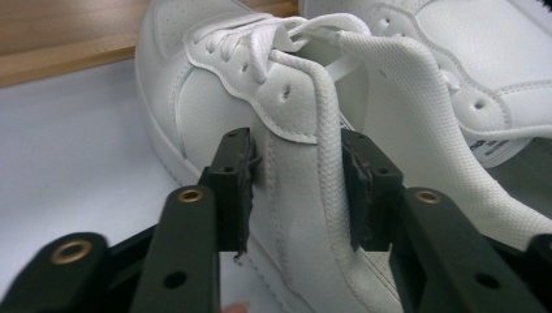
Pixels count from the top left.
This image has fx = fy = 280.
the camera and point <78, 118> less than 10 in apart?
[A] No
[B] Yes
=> B
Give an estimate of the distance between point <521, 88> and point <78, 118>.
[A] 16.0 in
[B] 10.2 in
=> B
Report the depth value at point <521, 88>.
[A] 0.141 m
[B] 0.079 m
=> A
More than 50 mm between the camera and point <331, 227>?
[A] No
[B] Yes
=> B
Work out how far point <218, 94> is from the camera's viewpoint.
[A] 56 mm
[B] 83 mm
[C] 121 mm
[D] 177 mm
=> C
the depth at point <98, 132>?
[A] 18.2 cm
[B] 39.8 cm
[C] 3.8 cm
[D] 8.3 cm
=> A
